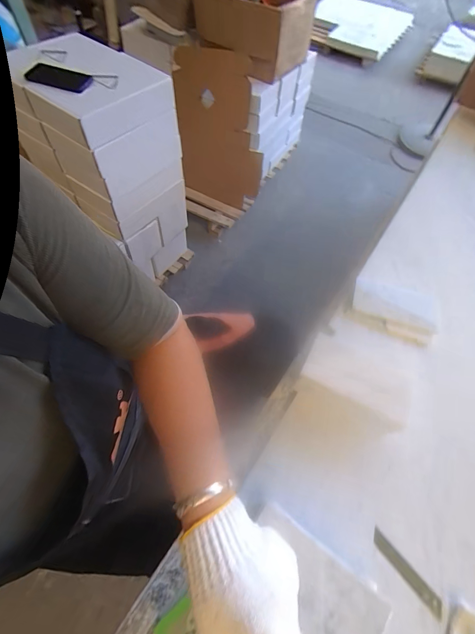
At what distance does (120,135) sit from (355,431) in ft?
2.89

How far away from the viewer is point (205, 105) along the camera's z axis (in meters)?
1.37

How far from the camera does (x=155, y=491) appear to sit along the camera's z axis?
1.685 feet

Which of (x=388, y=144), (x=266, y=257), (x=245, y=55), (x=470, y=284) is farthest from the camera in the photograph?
(x=388, y=144)

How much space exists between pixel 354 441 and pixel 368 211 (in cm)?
177.8

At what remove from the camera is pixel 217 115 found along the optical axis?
1370 millimetres

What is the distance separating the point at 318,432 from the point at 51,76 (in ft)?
3.30

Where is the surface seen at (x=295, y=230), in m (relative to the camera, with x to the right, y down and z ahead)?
(0.327, -0.488, 1.771)

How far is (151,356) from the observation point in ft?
1.09

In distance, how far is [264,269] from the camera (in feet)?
5.16

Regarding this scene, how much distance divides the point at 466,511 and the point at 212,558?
0.39m

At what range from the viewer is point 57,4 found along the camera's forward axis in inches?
75.26

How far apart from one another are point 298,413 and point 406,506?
181mm

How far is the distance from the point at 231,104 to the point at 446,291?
1188 millimetres

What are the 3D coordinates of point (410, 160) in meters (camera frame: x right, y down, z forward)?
(1.142, -1.033, 2.066)

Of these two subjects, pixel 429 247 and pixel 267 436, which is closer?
pixel 267 436

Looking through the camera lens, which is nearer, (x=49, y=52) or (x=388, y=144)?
(x=49, y=52)

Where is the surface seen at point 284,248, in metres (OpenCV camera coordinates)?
(0.250, -0.365, 1.665)

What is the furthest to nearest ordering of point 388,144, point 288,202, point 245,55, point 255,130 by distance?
point 388,144 > point 288,202 > point 255,130 > point 245,55

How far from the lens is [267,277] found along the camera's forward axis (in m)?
1.55

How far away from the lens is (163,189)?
105.1 centimetres

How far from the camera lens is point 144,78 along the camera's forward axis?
2.650 ft

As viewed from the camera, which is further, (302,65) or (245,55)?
(302,65)
